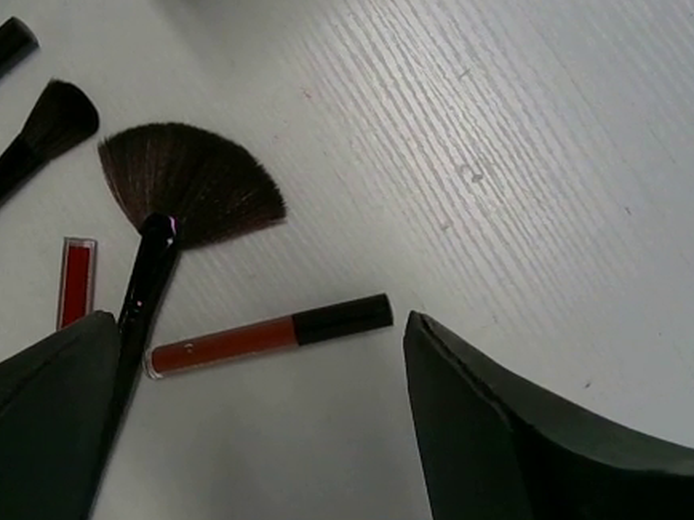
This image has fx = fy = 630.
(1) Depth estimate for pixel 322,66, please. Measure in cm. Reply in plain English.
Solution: I'd say 25.2 centimetres.
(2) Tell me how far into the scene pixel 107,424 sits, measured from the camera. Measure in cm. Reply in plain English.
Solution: It's roughly 25.9 centimetres from the lens.
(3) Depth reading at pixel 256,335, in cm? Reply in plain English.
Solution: Approximately 25.0 centimetres.
